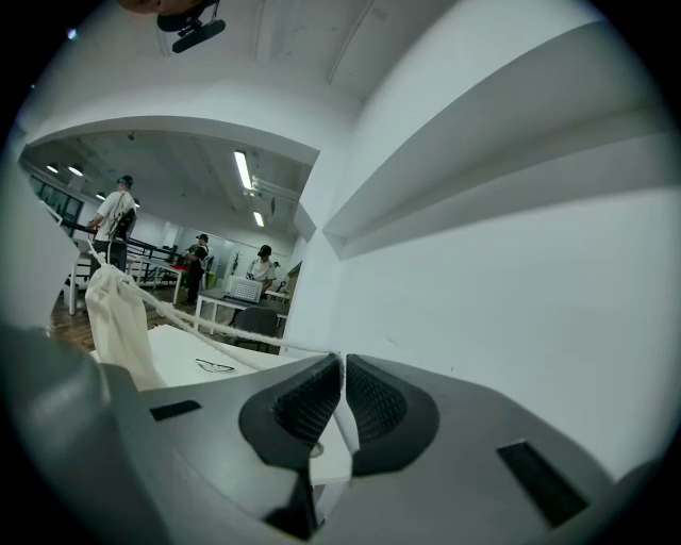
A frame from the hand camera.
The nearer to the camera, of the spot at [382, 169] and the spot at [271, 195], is the spot at [382, 169].
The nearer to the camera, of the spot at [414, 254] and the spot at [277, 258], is the spot at [414, 254].
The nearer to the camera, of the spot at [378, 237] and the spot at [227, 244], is the spot at [378, 237].
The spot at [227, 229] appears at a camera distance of 17.0 ft.
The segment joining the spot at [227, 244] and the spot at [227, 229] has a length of 1.9 ft.
